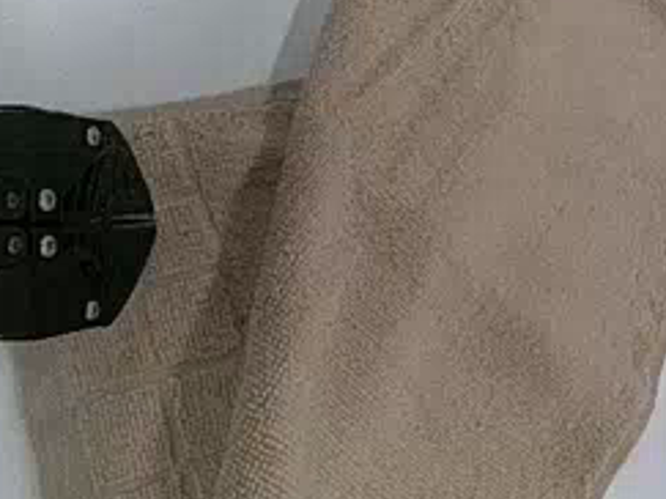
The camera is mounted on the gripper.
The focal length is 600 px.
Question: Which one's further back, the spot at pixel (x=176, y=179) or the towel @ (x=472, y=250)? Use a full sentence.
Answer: Given the spot at pixel (x=176, y=179) and the towel @ (x=472, y=250), the farther one from the lens is the towel @ (x=472, y=250).

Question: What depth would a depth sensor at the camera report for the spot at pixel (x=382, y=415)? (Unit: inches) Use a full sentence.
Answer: The distance between the lens and the spot at pixel (x=382, y=415) is 8.7 inches.

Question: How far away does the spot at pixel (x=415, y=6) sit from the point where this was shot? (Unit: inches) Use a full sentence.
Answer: In this image, the depth of the spot at pixel (x=415, y=6) is roughly 10.0 inches.

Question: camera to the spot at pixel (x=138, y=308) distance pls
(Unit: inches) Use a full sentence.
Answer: The depth at the spot at pixel (x=138, y=308) is 8.0 inches.

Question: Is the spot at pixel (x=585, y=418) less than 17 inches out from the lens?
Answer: Yes.

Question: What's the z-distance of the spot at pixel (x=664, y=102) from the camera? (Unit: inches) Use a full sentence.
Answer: The spot at pixel (x=664, y=102) sits 11.6 inches from the camera.

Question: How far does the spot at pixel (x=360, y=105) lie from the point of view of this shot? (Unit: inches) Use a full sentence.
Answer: Measured from the camera, the spot at pixel (x=360, y=105) is 9.4 inches away.

